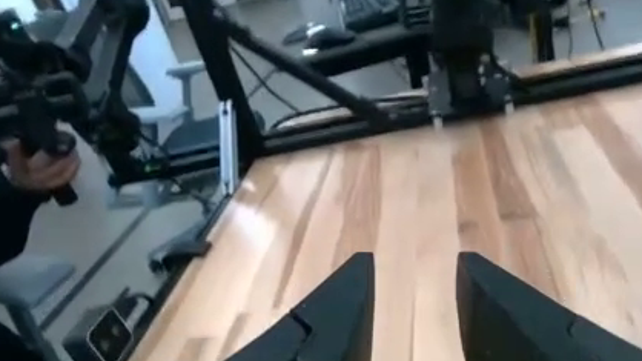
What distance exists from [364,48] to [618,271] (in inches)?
31.88

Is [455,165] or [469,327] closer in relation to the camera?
[469,327]

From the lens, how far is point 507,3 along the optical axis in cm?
51.0

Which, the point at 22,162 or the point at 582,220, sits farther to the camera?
the point at 22,162

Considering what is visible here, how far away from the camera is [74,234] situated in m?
2.912

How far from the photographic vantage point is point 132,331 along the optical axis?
50.4 centimetres

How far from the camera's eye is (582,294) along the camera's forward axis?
38.1 cm

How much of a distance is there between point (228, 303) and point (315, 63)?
0.710 meters

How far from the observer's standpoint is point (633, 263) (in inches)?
15.40

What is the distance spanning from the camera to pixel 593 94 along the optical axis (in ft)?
2.267

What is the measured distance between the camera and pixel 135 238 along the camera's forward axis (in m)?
2.647

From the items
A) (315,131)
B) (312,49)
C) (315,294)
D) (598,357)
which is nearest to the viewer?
(598,357)

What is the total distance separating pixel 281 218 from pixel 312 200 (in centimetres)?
5.0

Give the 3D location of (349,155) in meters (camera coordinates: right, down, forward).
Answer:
(0.045, -0.037, 0.755)

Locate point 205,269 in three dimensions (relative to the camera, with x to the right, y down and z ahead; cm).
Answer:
(-13.2, 10.3, 59.2)

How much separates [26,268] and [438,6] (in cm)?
71.7

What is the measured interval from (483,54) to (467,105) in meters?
0.076

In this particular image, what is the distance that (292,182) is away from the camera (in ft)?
2.398

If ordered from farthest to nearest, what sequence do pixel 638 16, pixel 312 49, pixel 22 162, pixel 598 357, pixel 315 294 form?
pixel 638 16, pixel 312 49, pixel 22 162, pixel 315 294, pixel 598 357

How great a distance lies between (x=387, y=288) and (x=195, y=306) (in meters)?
0.206

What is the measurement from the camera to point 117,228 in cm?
282.6

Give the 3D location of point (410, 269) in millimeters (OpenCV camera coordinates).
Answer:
(88, 86, 476)
